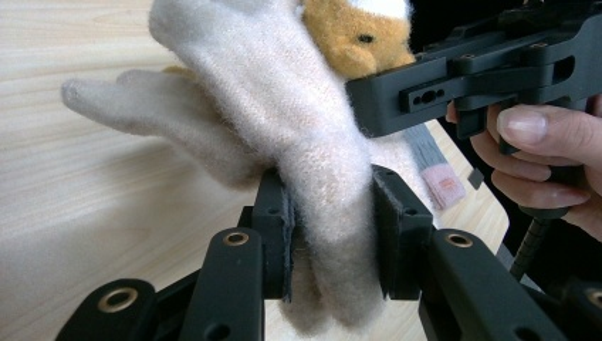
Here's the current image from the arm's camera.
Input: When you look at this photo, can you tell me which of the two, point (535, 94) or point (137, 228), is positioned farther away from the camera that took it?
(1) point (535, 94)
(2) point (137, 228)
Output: (2)
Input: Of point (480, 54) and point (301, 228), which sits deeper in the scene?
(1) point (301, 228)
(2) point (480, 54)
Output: (2)
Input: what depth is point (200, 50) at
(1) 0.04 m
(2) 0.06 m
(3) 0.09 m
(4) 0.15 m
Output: (3)
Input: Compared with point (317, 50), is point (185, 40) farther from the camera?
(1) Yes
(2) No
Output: (2)
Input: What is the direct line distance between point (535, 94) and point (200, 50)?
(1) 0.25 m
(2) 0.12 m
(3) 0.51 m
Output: (2)
